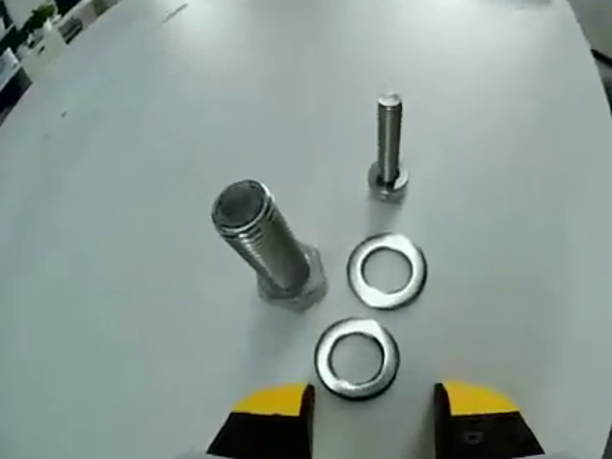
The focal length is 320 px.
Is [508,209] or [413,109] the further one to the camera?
[413,109]

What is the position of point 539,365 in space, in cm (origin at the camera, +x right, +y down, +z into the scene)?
(10.2, 6.2, 10.3)

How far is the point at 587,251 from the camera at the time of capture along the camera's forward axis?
4.68 inches

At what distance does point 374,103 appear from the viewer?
0.627ft

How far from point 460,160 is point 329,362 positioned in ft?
0.421

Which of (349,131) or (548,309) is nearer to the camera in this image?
(548,309)

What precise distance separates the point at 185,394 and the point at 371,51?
0.867ft

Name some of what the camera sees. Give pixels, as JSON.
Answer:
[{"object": "white table", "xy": [96, 181]}]

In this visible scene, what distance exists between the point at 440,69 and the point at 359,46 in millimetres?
70

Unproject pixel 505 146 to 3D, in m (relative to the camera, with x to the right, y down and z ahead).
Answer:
(0.118, -0.052, 0.158)

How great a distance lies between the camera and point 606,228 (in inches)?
4.75

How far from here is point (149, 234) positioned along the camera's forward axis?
180mm

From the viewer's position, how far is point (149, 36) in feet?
1.184

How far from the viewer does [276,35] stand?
0.864 feet

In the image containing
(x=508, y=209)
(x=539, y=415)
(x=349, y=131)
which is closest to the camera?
(x=539, y=415)

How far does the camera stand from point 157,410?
0.430ft

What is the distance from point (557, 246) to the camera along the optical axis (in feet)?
0.410

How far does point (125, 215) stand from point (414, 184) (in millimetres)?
187
